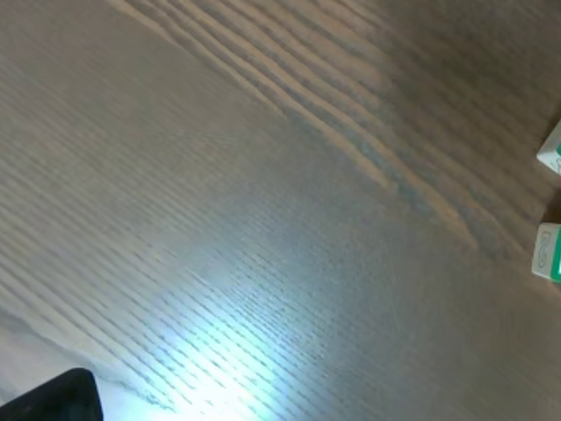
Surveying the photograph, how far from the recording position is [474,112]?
29.6cm

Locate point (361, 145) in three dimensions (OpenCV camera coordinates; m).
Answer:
(0.048, -0.038, 0.305)

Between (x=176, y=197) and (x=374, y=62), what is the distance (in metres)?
0.142

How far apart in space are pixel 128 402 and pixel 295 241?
141mm

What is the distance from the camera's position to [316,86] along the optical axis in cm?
30.9

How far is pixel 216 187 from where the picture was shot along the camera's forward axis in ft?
1.042

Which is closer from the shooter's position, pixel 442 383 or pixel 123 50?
pixel 442 383

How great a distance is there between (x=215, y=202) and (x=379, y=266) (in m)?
0.104

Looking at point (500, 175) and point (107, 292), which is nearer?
point (500, 175)

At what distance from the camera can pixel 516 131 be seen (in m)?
0.293

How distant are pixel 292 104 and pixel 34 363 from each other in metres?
0.221

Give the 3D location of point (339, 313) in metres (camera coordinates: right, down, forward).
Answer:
(0.035, 0.061, 0.308)

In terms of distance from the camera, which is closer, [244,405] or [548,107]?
[548,107]

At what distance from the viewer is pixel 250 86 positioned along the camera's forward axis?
31.4 cm

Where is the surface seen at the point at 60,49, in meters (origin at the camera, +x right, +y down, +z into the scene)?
(-0.130, -0.096, 0.330)

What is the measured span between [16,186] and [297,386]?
0.679 feet

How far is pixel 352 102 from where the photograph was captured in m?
0.306

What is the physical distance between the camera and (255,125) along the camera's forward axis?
31.4 cm

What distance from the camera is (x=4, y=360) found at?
337mm

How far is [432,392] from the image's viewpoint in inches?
11.84

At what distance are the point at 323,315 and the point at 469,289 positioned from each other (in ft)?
0.288
